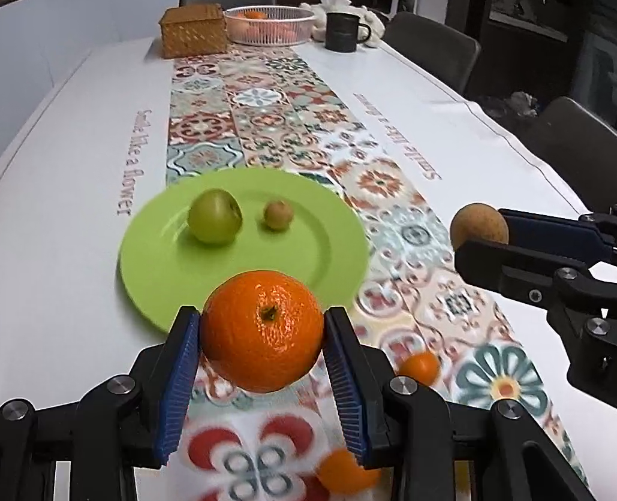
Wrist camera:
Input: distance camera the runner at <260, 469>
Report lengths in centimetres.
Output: ~20.6 centimetres
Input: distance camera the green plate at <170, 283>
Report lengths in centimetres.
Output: ~29.0 centimetres
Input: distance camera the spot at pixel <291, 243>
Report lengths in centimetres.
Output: ~33.9 centimetres
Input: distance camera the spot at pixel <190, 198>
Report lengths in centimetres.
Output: ~35.7 centimetres
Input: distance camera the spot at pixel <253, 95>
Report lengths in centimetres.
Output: ~58.8 centimetres
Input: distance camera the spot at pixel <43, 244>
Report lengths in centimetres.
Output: ~31.4 centimetres
